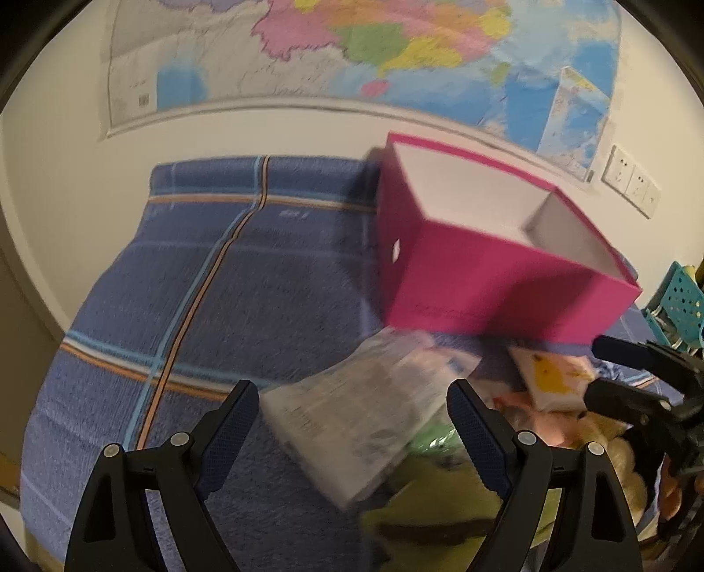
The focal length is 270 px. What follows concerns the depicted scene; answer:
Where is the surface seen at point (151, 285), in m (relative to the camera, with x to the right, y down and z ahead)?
(-0.209, -0.023, 0.223)

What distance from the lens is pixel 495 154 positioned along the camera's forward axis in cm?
33.1

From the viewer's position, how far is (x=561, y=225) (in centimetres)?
31.6

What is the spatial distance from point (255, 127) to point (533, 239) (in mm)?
485

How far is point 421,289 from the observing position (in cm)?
19.2

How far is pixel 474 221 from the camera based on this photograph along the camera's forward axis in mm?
381

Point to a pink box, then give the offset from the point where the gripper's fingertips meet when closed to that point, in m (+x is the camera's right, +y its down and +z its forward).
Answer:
(484, 281), offset (0.095, -0.054, 0.050)

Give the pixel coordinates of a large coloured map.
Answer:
(352, 52)

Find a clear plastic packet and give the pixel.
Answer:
(361, 423)

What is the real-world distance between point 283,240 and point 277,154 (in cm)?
17.5

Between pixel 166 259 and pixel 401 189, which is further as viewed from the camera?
pixel 166 259

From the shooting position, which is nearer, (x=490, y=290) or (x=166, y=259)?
(x=490, y=290)

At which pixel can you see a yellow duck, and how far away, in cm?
(550, 375), 19.1 cm

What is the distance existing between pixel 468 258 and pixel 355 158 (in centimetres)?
28.1

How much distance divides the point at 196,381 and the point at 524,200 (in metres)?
0.489

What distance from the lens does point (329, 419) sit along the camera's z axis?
6.06 inches

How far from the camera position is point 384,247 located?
0.858 ft

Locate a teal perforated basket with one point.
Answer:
[682,304]

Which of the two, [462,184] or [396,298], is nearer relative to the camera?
[396,298]

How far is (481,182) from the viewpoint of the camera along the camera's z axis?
342mm

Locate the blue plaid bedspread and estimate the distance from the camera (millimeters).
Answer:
(219, 286), 236 millimeters

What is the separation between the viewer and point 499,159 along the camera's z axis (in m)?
0.337

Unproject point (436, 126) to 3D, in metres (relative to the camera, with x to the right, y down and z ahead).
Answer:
(0.119, -0.261, 0.314)
